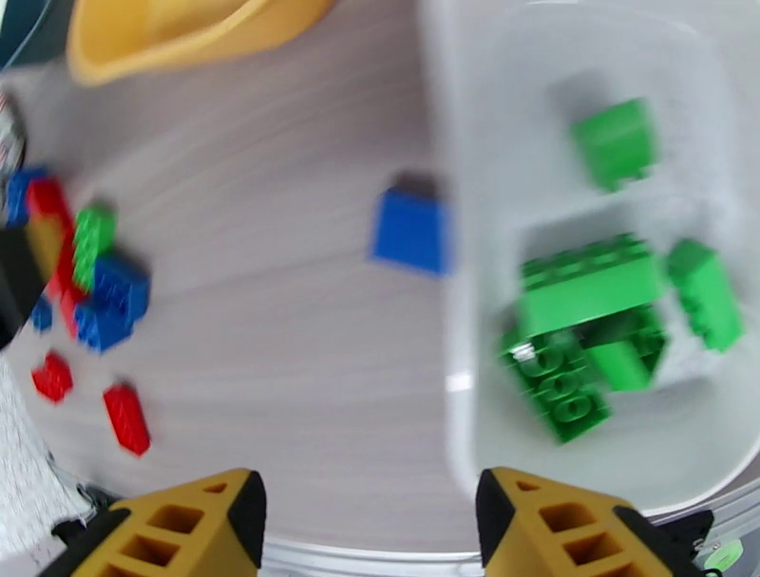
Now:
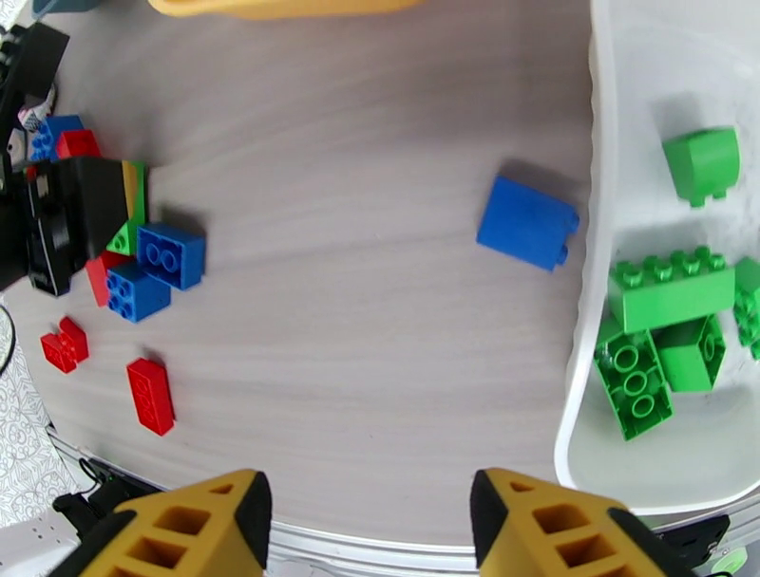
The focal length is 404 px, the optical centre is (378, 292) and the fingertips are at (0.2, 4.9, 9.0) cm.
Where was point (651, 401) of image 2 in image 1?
[585, 403]
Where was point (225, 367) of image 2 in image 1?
[183, 390]
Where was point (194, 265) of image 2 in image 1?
[138, 300]
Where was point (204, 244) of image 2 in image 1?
[149, 279]
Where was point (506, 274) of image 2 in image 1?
[412, 285]
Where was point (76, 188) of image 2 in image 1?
[23, 244]
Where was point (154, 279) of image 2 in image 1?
[112, 313]
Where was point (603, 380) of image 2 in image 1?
[525, 384]
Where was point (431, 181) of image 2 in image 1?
[331, 203]
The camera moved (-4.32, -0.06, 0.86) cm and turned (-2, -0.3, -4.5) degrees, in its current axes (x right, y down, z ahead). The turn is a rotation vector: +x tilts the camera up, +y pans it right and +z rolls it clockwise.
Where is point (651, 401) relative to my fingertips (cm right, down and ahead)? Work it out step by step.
Match in image 1: (585, 403)
Lens distortion: too large to triangulate
Depth ≈ 16.1 cm
Right of the camera ≈ 13.9 cm
Down from the camera ≈ 5.6 cm
Offset = (right, down, depth) - fingertips = (13.9, 5.6, 16.1) - (0.2, 4.9, 9.0) = (13.7, 0.7, 7.1) cm
Would the fingertips close on that exact spot? no
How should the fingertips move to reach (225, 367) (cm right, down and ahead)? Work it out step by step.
Match in image 1: (183, 390)
Lens distortion: too large to triangulate
Depth ≈ 26.6 cm
Right of the camera ≈ -10.8 cm
Down from the camera ≈ 5.3 cm
Offset = (right, down, depth) - fingertips = (-10.8, 5.3, 26.6) - (0.2, 4.9, 9.0) = (-11.0, 0.4, 17.6) cm
Would the fingertips close on that exact spot? no
